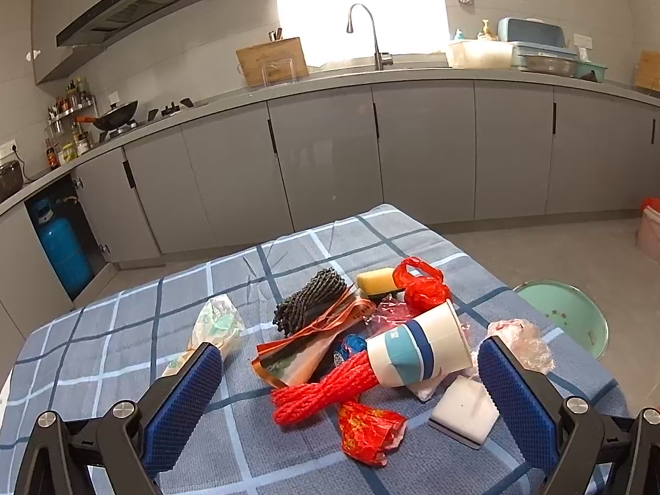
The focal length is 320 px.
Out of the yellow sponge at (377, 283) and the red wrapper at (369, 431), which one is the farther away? the yellow sponge
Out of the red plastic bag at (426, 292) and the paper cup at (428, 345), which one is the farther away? the red plastic bag
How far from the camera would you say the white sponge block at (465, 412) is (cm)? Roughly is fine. 24 cm
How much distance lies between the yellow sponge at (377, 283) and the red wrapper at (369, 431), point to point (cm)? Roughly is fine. 19 cm
